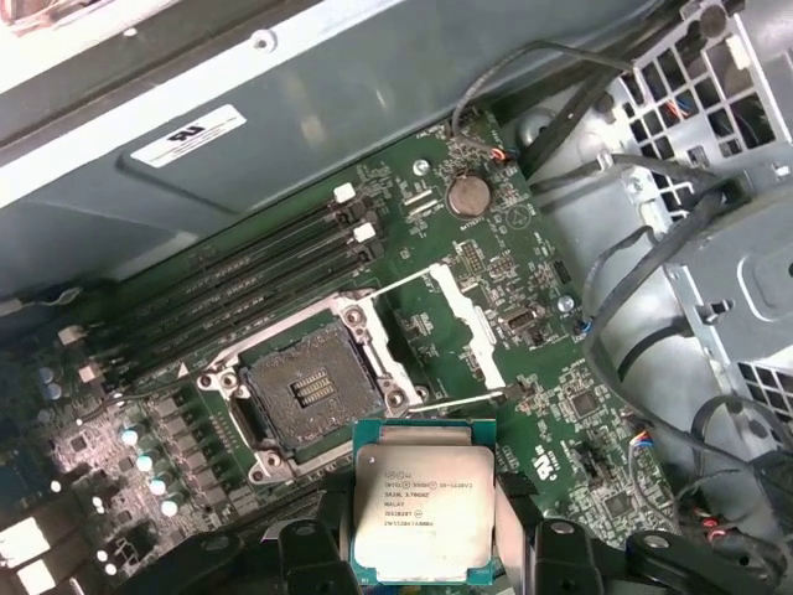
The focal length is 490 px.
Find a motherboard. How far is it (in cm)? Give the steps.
Position in the image: (191, 399)
Edges: (81, 532), (579, 312)
Span in the image = √((579 − 81)² + (532 − 312)²) = 544 px
Actual span ≈ 28.6 cm
Depth = focal length × actual span / span in the image = 490 × 28.6 / 544 = 25.8 cm
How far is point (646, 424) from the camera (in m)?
0.250
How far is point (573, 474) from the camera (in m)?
0.261
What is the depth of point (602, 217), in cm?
26.6
